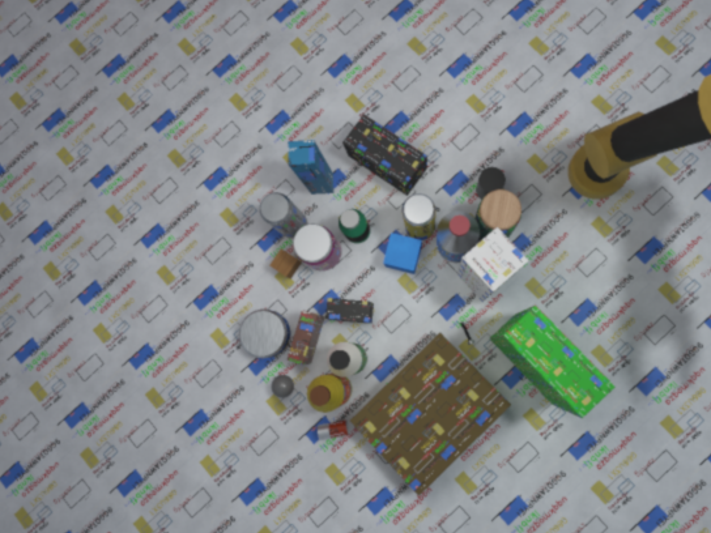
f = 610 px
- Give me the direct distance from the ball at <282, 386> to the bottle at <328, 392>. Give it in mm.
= 150
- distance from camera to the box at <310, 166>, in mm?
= 949
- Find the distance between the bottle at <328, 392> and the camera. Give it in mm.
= 911
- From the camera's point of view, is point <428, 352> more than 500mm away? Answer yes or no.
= Yes.
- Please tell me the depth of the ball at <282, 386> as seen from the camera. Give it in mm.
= 1036
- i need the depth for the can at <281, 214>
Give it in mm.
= 978
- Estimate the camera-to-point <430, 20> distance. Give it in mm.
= 1132
